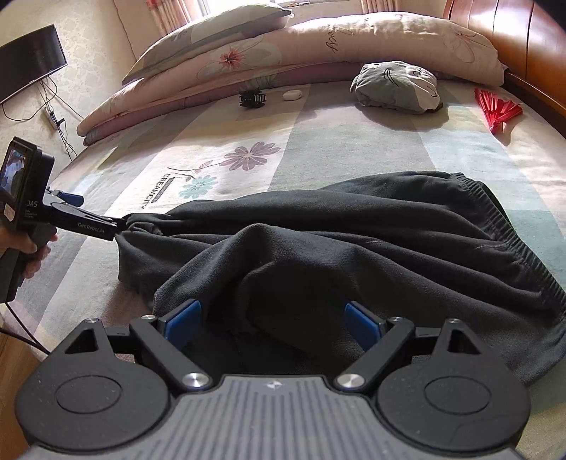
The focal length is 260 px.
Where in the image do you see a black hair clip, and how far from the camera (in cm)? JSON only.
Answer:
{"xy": [252, 98], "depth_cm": 65.2}

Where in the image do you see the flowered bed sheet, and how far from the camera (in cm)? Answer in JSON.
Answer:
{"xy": [318, 149], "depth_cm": 41.6}

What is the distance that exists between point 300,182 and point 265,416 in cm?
33.8

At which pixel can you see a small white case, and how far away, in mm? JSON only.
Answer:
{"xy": [292, 95], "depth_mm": 640}

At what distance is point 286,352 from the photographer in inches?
6.08

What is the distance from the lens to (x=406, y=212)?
0.727 ft

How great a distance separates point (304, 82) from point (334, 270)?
2.568ft

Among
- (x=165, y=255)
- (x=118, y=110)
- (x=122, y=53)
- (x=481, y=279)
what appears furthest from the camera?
(x=122, y=53)

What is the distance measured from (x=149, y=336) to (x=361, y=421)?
65 millimetres

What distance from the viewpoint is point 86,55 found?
1.341 m

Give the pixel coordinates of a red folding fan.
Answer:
(495, 110)

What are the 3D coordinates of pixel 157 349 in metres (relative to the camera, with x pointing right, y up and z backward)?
(-0.034, -0.031, -0.067)

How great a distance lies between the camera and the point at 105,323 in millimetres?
267

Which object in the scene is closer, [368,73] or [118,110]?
[368,73]

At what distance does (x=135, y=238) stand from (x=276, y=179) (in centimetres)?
22.5

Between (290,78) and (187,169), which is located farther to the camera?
(290,78)

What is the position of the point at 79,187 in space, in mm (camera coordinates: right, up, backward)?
(-615, 176, -651)

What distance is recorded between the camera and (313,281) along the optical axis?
0.152 meters

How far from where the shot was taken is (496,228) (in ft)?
0.628

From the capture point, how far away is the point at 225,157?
482mm

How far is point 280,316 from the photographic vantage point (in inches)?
6.12

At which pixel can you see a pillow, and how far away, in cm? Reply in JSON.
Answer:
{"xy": [206, 39], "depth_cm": 70.9}

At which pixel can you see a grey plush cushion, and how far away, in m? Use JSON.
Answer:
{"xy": [396, 88], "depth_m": 0.421}
